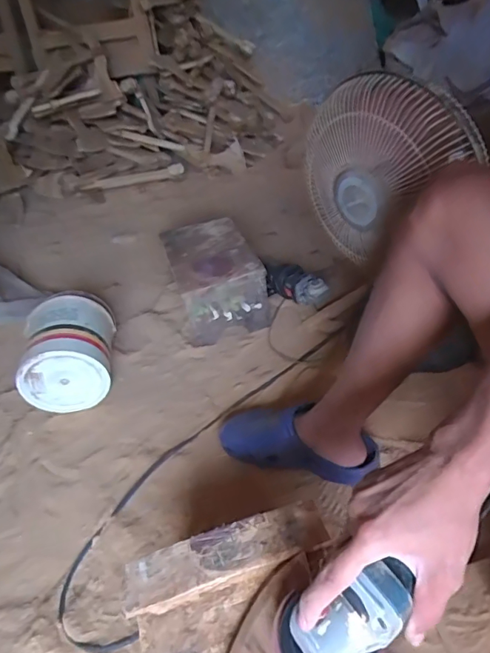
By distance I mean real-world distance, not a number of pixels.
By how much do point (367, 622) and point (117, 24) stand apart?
1.649m

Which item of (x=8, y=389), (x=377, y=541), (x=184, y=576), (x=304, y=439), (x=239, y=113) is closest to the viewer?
(x=377, y=541)

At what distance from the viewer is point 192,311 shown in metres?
1.030

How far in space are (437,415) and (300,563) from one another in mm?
455

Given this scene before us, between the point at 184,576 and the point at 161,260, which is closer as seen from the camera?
the point at 184,576

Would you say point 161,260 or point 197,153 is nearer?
point 161,260

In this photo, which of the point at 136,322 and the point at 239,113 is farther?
the point at 239,113

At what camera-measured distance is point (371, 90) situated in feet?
2.224

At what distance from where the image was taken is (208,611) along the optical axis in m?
0.487

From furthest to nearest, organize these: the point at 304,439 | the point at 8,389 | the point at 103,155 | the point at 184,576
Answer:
the point at 103,155 > the point at 8,389 > the point at 304,439 > the point at 184,576

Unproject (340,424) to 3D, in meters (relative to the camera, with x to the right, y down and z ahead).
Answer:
(0.146, 0.151, 0.709)

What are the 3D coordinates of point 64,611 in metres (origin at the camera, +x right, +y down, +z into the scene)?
(-0.255, 0.402, 0.650)

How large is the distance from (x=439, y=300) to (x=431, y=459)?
0.234 meters

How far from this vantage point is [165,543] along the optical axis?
2.383 feet

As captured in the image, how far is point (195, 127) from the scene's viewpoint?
178.7 cm

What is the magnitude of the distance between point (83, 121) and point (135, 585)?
56.60 inches

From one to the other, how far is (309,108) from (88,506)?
1.851 metres

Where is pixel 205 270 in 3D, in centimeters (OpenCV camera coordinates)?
(-9.0, -12.7, 104.9)

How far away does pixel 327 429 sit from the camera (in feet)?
2.354

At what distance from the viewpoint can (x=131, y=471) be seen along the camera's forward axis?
84.0 cm

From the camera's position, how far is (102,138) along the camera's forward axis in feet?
5.127

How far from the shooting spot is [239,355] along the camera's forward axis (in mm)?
1056

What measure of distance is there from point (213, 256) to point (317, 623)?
0.848 metres
